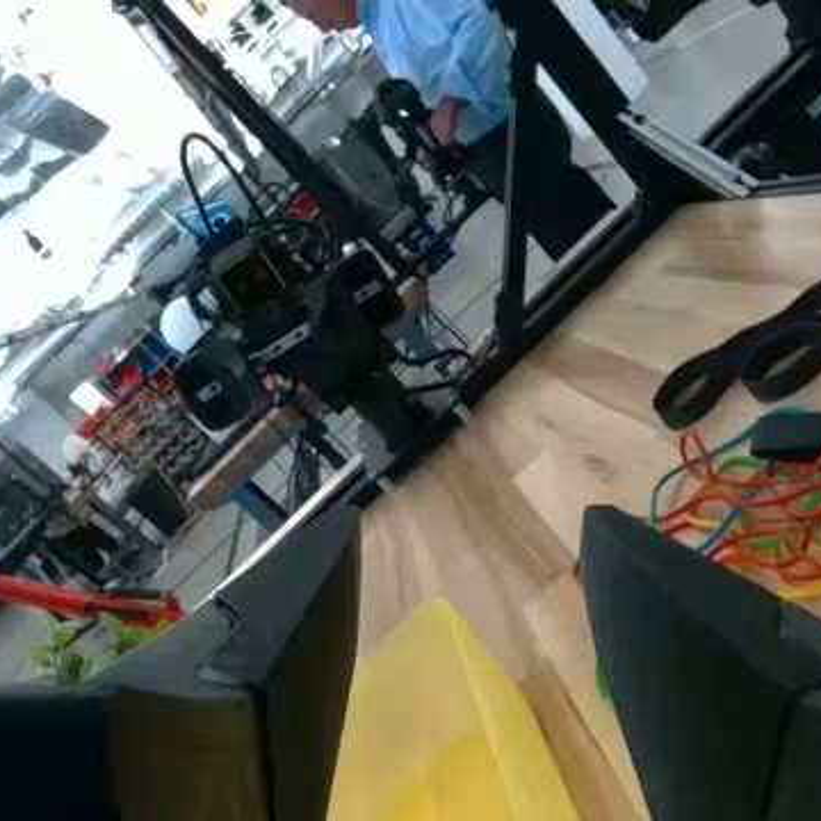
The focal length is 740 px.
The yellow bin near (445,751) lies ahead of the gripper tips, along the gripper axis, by 0.206 metres.
